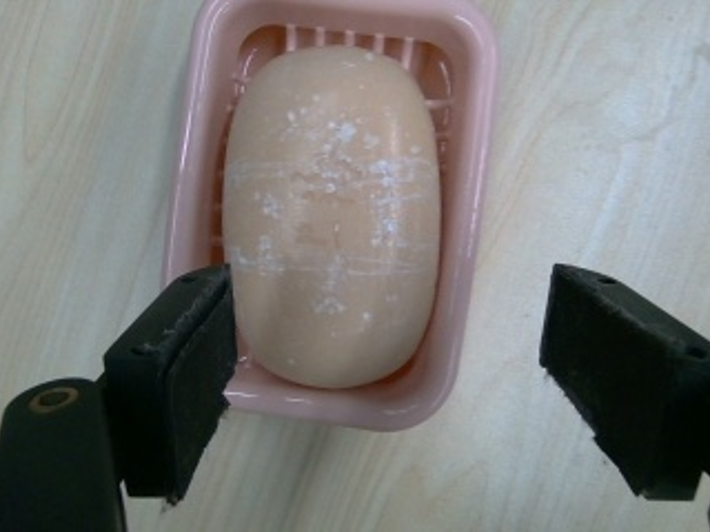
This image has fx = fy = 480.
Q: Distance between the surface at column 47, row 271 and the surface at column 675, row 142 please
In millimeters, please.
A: ~218 millimeters
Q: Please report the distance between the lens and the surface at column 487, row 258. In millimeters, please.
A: That's 162 millimeters.
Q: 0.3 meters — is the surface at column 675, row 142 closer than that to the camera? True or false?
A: true
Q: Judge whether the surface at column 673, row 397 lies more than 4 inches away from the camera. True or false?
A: false
